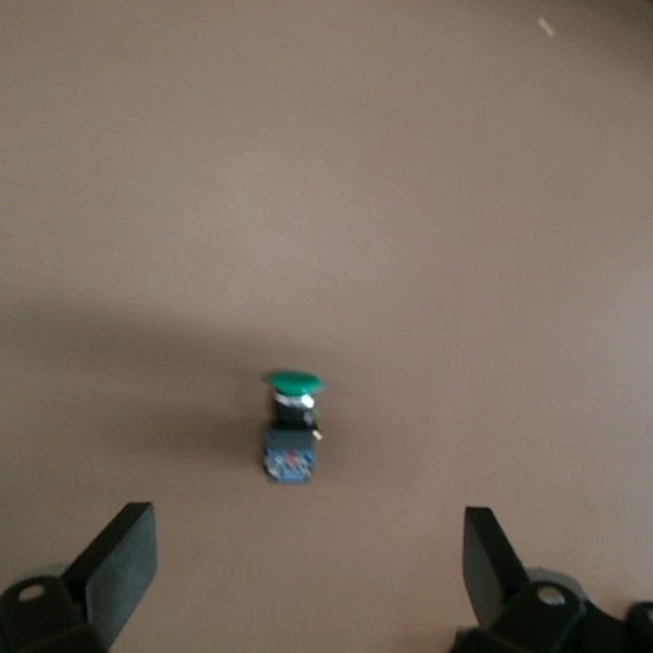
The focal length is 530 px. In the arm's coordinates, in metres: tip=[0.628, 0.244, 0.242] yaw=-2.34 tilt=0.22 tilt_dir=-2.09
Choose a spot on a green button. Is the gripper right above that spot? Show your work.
Green button: pixel (293, 384)
Where the gripper would land: (262, 388)
Offset right in the picture ≈ 0.021 m
Offset up in the picture ≈ 0.007 m
Picture right, in the arm's axes = (cos(yaw), sin(yaw)) = (cos(-2.34), sin(-2.34)) = (-0.696, -0.718)
Picture up, in the arm's axes = (-sin(yaw), cos(yaw)) = (0.718, -0.696)
Move = offset right × picture right + offset up × picture up = 0.021 × (-0.696, -0.718) + 0.007 × (0.718, -0.696) = (-0.010, -0.020) m
Target = tip + move = (0.628, 0.244) + (-0.010, -0.020) = (0.618, 0.224) m
Length of the move = √((-0.010)² + (-0.020)²) = 0.022 m
Lined up (within 0.02 m)? 0.022 ≥ 0.02, so no
